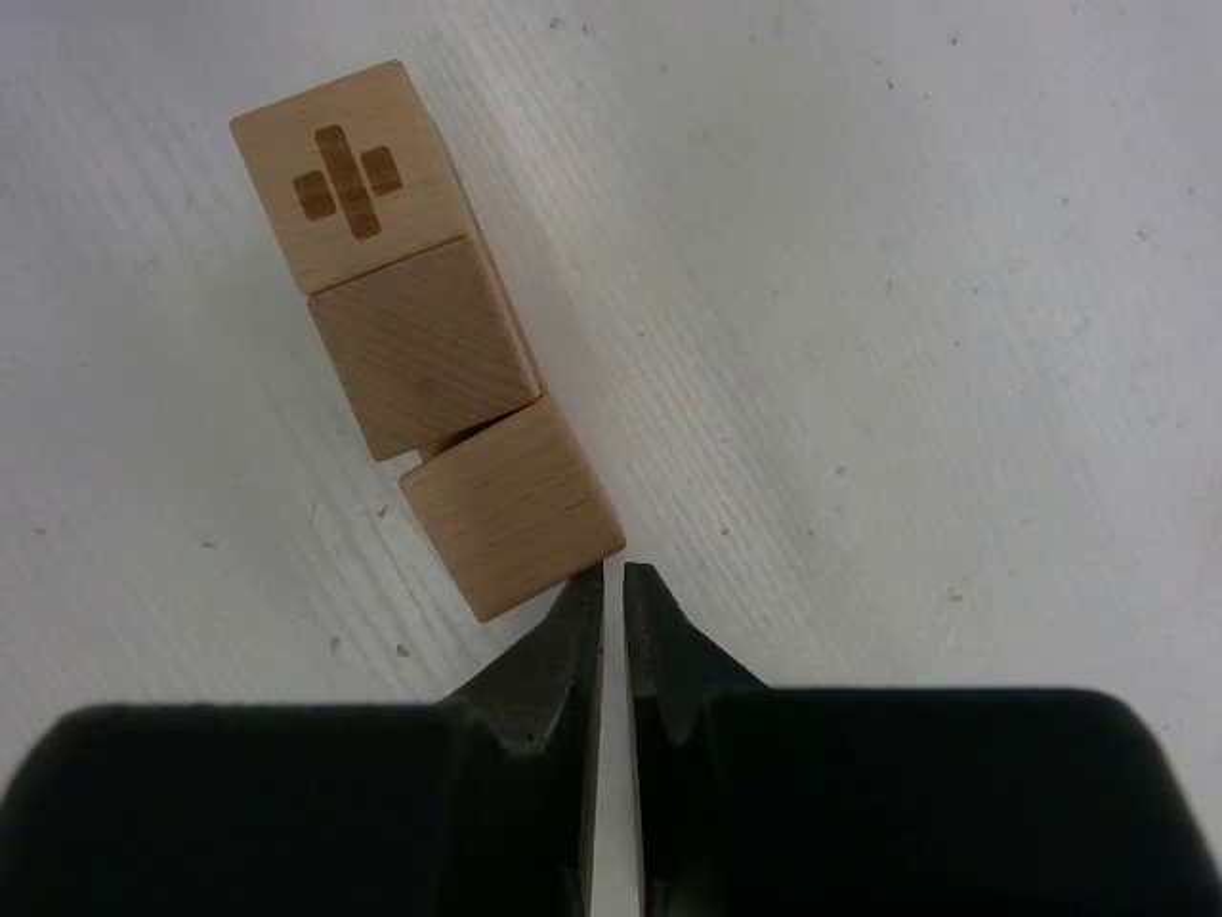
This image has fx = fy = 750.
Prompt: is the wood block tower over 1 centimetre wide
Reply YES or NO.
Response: YES

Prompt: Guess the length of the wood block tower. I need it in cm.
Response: Approx. 8.9 centimetres

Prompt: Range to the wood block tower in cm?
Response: Approx. 12.0 centimetres

